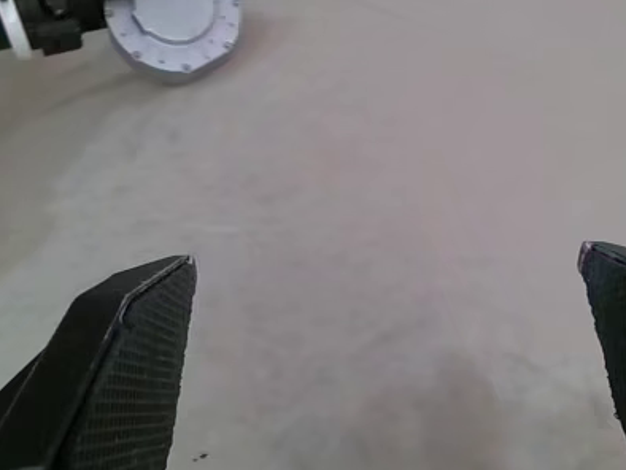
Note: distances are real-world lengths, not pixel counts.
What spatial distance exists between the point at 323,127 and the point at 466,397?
18.9 centimetres

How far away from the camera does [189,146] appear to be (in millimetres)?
379

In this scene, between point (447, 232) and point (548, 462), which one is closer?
point (548, 462)

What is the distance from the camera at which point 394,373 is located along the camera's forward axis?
0.222 m

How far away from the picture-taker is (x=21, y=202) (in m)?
0.392

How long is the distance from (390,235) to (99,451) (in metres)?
0.216

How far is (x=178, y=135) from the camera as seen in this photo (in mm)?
393

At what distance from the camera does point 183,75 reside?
1.400 ft

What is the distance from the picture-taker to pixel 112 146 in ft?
1.339

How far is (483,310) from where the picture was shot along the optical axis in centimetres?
23.0

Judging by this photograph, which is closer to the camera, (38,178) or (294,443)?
(294,443)

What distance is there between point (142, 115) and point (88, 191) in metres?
0.076

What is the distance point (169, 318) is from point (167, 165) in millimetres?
293

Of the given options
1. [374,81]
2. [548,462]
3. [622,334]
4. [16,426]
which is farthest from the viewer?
[374,81]

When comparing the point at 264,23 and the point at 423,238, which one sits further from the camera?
the point at 264,23

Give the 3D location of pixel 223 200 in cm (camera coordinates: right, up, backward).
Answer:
(-4.6, 1.8, -32.9)

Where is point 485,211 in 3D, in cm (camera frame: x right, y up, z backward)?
(7.4, 1.0, -26.6)

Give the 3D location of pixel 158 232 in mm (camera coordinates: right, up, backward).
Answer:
(-79, 1, -326)

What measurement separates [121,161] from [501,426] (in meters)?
0.284

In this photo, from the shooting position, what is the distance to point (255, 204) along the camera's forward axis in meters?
0.319

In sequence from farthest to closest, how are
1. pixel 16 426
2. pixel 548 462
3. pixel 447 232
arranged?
pixel 447 232
pixel 548 462
pixel 16 426

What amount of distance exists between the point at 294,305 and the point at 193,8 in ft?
0.838

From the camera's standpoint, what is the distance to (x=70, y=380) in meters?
0.066
